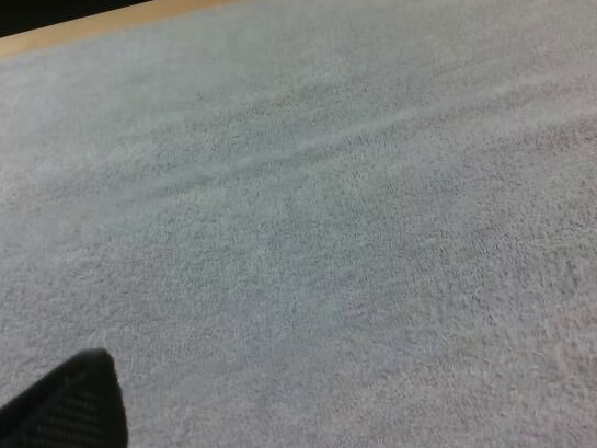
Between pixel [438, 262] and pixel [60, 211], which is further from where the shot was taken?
pixel [60, 211]

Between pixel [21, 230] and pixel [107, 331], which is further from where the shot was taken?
pixel [21, 230]

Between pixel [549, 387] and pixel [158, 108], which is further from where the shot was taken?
pixel [158, 108]

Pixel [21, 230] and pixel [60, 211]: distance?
2.9 cm

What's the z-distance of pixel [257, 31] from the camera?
61.7 cm

